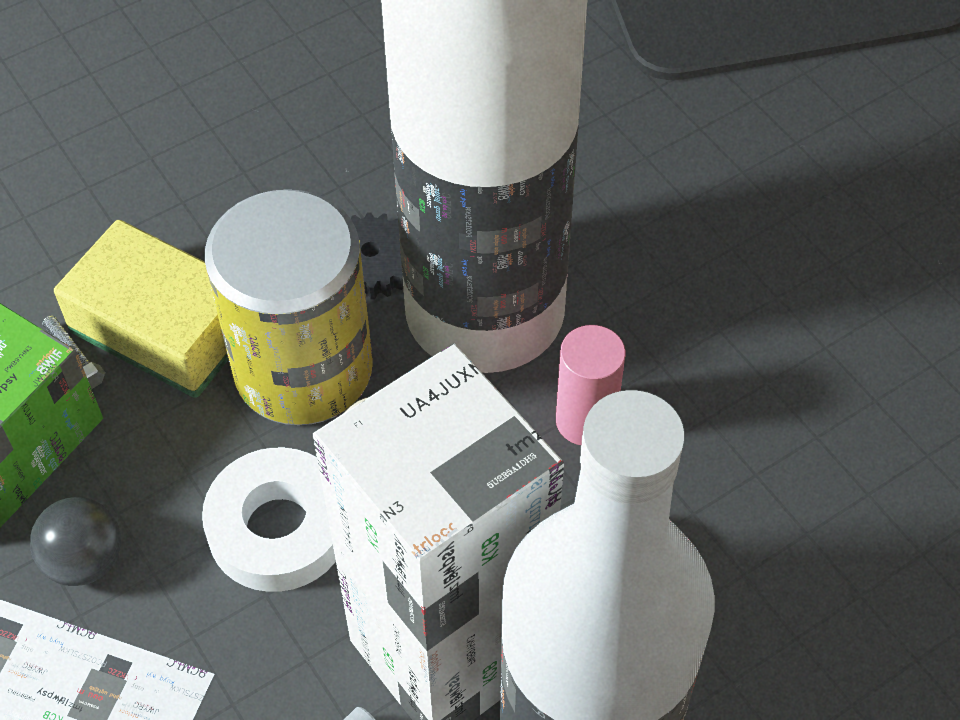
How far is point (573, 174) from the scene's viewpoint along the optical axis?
750mm

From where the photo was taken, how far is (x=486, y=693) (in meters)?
0.714

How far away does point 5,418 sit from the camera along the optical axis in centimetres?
74.4

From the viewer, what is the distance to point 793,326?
852 millimetres

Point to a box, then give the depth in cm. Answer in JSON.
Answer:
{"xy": [433, 528], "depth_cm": 56.5}

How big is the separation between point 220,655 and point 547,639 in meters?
0.260

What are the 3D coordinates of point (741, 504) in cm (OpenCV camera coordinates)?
(13.2, 7.3, 79.2)

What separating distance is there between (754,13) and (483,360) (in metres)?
0.307

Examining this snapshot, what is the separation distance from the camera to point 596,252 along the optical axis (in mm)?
880

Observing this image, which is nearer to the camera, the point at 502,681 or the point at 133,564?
the point at 502,681

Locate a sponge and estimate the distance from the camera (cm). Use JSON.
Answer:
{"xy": [146, 307], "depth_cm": 81.2}

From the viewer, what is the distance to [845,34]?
95.8cm

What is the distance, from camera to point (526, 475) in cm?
57.7

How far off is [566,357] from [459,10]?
0.651 feet

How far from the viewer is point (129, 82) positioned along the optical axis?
37.48 inches

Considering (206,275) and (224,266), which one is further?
(206,275)

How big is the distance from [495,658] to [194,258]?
11.07 inches

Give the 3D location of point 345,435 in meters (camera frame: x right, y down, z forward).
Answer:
(-0.050, 0.028, 0.586)

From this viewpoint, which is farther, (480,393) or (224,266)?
(224,266)
